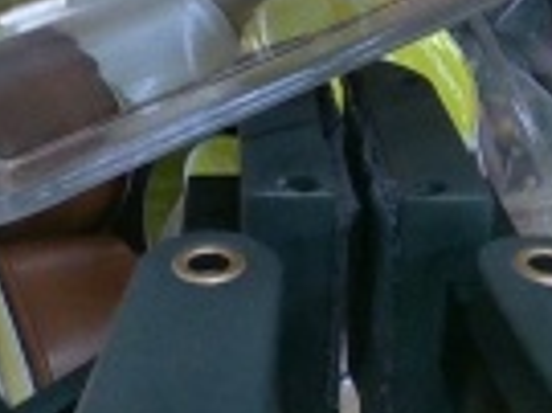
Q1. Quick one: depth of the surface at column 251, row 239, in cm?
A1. That's 8.2 cm.

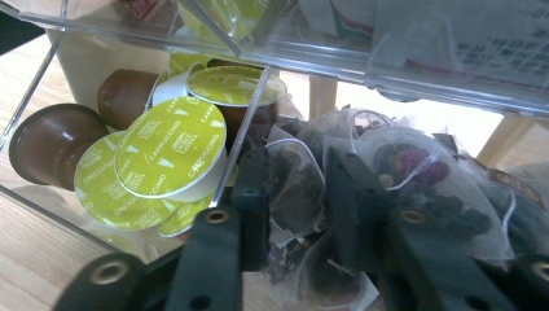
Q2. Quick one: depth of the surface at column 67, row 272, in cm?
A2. That's 18.8 cm.

